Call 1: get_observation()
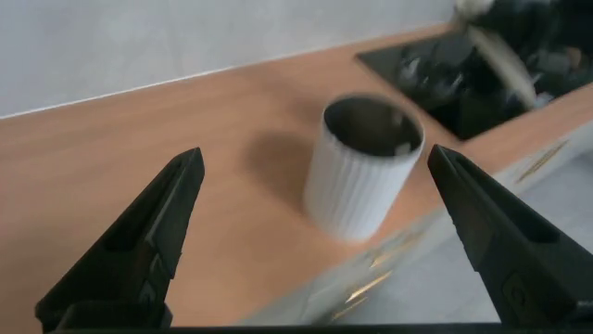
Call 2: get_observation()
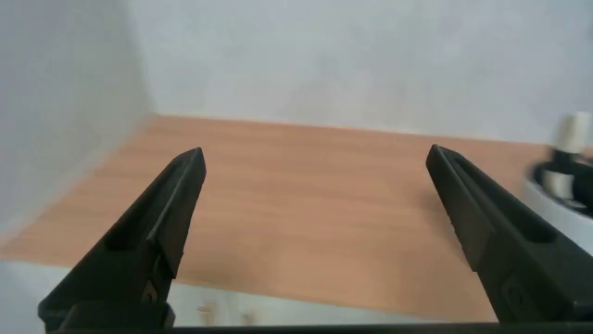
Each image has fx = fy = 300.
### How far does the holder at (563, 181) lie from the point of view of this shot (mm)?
Roughly 367 mm.

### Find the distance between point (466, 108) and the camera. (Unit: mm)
Roughly 858 mm.

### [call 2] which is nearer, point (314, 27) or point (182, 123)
Point (314, 27).

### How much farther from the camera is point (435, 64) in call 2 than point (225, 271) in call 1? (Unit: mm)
331 mm.

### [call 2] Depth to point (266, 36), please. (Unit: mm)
Roughly 804 mm.

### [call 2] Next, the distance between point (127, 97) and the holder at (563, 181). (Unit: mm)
Roughly 991 mm.

